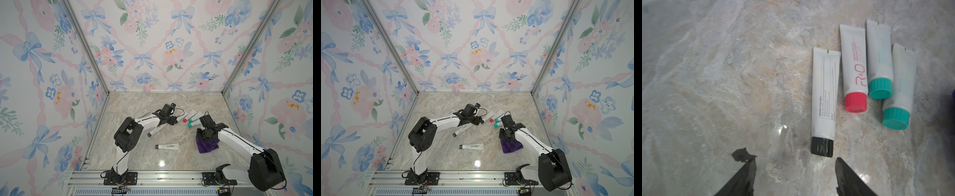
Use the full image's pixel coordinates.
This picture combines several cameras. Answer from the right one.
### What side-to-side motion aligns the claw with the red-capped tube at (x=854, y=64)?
Right: 8.8 cm

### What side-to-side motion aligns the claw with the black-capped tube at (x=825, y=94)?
Right: 4.1 cm

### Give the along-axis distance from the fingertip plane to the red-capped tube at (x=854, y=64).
10.9 cm

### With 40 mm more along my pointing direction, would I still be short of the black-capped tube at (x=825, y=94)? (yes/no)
Yes

